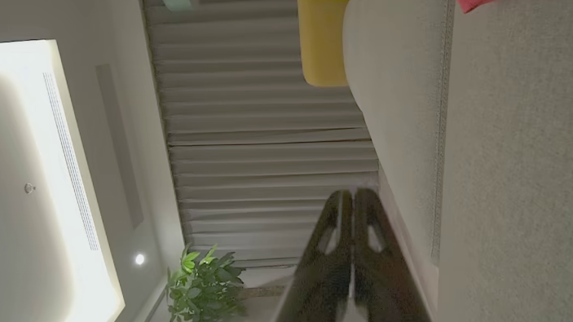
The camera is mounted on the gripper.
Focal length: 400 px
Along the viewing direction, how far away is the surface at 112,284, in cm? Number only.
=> 363.3
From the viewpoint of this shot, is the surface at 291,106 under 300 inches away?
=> yes
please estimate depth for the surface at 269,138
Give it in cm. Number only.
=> 402.1
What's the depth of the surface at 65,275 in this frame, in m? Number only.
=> 3.142
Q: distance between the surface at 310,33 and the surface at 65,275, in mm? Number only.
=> 2478
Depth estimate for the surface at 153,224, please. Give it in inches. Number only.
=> 174.1
